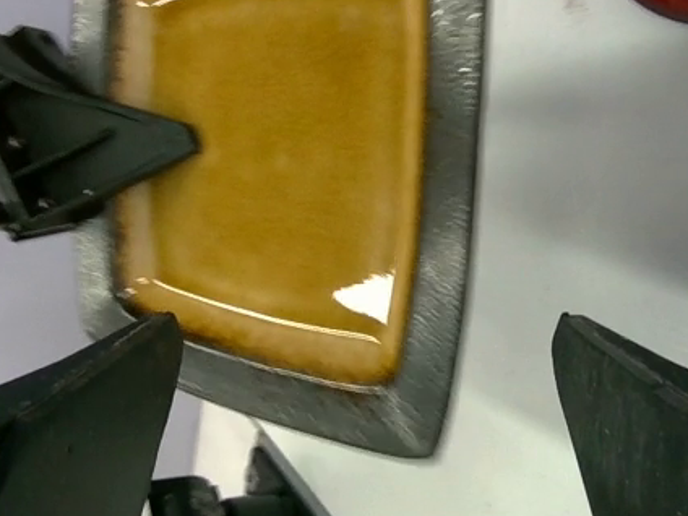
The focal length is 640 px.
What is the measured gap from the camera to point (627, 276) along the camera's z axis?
0.329 m

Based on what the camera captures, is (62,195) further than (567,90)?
No

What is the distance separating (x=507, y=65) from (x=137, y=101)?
9.85 inches

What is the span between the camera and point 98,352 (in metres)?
0.116

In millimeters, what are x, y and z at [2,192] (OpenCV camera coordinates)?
(-139, -27, 263)

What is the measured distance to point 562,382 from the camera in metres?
0.142

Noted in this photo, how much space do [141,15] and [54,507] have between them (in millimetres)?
231

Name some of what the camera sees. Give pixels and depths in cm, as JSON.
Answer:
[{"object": "plate", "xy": [271, 141], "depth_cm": 24.3}]

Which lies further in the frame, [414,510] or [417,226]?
[414,510]

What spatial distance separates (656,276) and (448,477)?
0.690 feet

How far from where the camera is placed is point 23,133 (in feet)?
0.881

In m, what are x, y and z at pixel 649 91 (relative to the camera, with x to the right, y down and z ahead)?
(0.159, -0.086, 0.323)

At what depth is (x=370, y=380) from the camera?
21.8cm

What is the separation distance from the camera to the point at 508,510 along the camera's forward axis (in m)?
0.394

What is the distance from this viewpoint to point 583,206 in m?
0.357

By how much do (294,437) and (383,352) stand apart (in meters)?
0.466

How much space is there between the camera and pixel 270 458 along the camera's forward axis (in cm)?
68.5

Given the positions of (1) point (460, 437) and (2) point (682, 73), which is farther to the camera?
(1) point (460, 437)
